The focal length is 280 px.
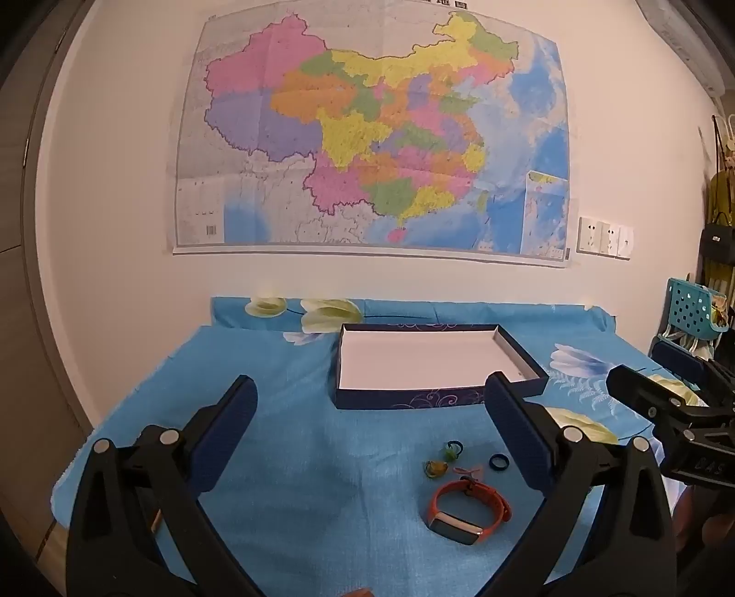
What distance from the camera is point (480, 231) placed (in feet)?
1.756

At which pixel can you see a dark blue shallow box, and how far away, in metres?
(409, 398), 0.320 metres

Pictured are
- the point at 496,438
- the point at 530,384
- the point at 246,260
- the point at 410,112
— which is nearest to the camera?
the point at 496,438

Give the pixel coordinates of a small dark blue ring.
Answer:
[497, 460]

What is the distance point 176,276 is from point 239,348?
0.288m

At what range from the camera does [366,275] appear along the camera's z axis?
558 mm

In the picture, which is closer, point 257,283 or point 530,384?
point 530,384

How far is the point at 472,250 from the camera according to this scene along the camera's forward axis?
0.547 metres

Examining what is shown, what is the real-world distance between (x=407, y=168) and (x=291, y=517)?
0.548 metres

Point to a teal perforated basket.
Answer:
(694, 310)

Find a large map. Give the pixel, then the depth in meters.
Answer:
(368,133), 0.471 meters

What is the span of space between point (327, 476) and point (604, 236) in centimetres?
79.0

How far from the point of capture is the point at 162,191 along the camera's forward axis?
48.5 cm

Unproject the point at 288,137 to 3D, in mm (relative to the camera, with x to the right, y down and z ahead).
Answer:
(-157, -308, 470)

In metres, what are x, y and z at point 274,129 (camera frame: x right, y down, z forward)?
(-0.186, -0.326, 0.463)

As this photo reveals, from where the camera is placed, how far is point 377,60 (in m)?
0.419

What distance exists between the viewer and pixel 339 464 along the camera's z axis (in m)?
0.241

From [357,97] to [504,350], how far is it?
548 millimetres

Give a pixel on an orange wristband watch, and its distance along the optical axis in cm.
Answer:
[469,510], 18.4 cm

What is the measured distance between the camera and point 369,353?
44.7 centimetres

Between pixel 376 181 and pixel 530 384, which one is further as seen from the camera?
pixel 376 181

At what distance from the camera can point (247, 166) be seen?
484 mm
